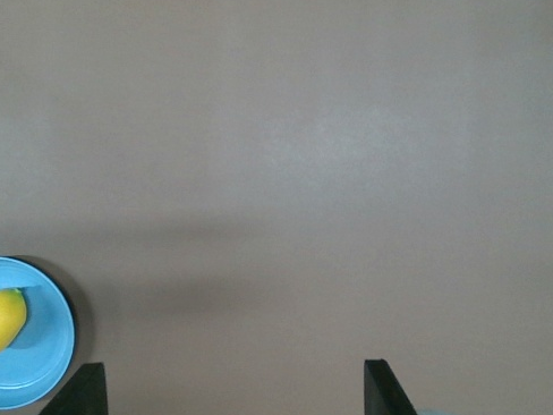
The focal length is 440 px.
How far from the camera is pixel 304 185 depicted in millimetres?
561

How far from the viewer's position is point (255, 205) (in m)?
0.562

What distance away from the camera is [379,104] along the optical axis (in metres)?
0.555

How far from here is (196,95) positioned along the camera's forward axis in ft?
1.813

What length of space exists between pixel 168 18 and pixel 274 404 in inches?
20.36

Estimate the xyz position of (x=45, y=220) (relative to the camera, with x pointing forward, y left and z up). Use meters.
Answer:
(0.561, 0.300, -0.017)

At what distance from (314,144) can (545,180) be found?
29.8 cm

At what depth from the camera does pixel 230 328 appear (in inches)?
22.54

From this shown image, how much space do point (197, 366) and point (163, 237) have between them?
0.580 ft

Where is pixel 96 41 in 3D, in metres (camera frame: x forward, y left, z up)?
(0.547, 0.228, 0.211)

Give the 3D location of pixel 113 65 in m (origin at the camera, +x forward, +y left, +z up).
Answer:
(0.549, 0.207, 0.181)

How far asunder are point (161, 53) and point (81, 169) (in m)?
0.180

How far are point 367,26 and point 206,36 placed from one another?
202 mm

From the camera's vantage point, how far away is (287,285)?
0.569m

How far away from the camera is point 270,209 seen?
0.563m

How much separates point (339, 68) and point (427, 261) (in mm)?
270

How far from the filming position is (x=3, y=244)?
1.842ft

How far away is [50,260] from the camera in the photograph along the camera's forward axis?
1.851ft
